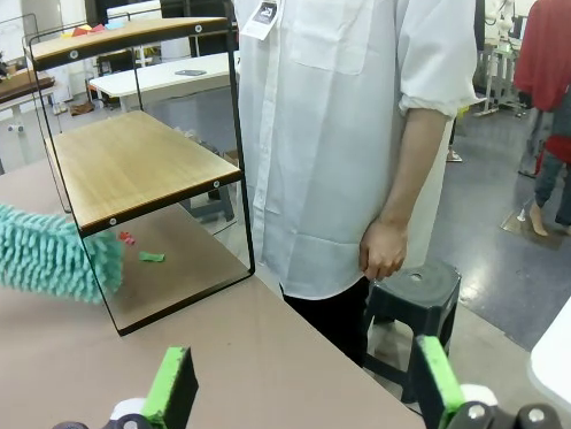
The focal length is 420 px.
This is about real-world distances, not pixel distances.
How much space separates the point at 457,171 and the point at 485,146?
65.9 centimetres

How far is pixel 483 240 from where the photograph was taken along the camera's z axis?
1.991m

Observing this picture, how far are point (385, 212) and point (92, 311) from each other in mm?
456

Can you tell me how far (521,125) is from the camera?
3.630 metres

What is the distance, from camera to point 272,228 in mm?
772

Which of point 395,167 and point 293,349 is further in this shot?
point 395,167

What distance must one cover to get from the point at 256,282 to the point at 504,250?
176.7cm

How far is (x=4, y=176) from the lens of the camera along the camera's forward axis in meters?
0.964

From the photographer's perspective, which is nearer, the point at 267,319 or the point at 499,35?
the point at 267,319

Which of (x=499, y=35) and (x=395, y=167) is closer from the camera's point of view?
(x=395, y=167)

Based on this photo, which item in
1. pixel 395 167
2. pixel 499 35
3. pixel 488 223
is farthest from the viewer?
pixel 499 35

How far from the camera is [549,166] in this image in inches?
73.21

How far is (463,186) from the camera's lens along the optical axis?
2.521 meters

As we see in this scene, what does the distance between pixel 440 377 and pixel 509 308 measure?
5.718 ft

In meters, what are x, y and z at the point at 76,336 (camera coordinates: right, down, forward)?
(-0.275, 0.157, 0.480)

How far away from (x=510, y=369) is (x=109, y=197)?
4.729 feet

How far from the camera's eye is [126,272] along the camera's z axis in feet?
1.973

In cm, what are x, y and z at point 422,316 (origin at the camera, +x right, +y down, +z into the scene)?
(39.9, 29.5, 113.6)

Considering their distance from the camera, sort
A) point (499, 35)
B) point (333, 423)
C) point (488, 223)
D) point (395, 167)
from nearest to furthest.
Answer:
point (333, 423) < point (395, 167) < point (488, 223) < point (499, 35)

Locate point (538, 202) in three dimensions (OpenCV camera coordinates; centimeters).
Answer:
(138.4, -7.7, 198.1)

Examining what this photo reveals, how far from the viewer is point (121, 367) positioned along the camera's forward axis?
43.9 cm

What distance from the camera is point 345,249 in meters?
0.720

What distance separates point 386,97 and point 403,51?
0.078m
